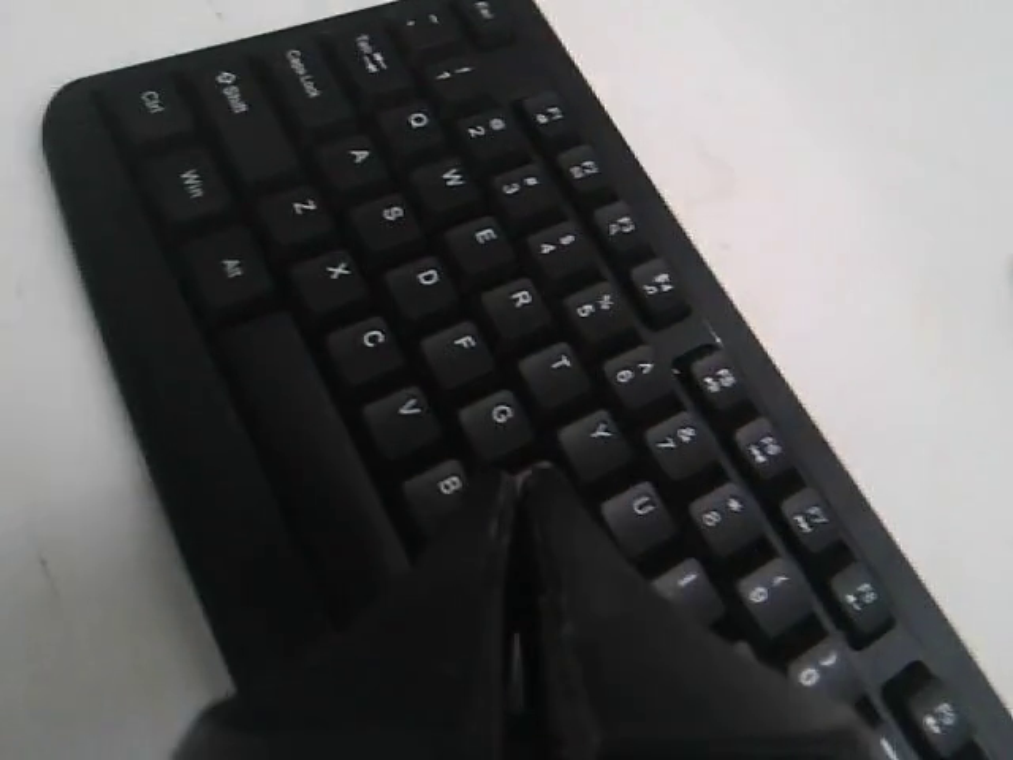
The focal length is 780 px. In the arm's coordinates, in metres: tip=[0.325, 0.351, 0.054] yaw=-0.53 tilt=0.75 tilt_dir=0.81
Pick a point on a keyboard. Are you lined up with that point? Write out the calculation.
Keyboard: pixel (385, 262)
Spot straight below the gripper: (458, 588)
Gap right in the picture ≈ -0.019 m
Gap up in the picture ≈ 0.077 m
Picture right, in the arm's axes = (cos(yaw), sin(yaw)) = (cos(-0.53), sin(-0.53)) = (0.863, -0.506)
Picture up, in the arm's axes = (-sin(yaw), cos(yaw)) = (0.506, 0.863)
Move = gap right × picture right + gap up × picture up = -0.019 × (0.863, -0.506) + 0.077 × (0.506, 0.863) = (0.023, 0.076) m
Goal = tip + move = (0.325, 0.351) + (0.023, 0.076) = (0.348, 0.427) m
Distance to move = √(0.023² + 0.076²) = 0.079 m
Lined up (within 0.02 m)? 0.079 ≥ 0.02, so no
